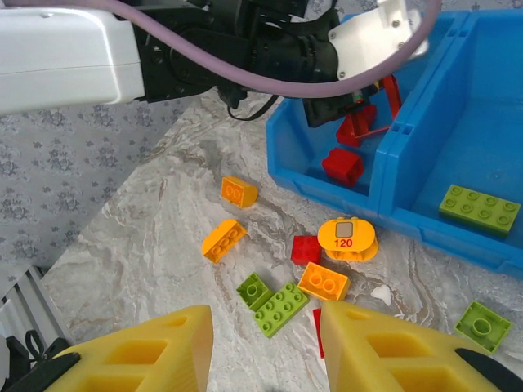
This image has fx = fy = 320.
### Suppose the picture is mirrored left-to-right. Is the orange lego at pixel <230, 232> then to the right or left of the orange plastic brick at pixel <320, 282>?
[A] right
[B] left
A

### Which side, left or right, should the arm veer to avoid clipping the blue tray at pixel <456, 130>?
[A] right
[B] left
B

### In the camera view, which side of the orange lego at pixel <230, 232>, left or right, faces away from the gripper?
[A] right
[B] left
B

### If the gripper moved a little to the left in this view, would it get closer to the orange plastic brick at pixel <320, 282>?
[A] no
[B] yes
A

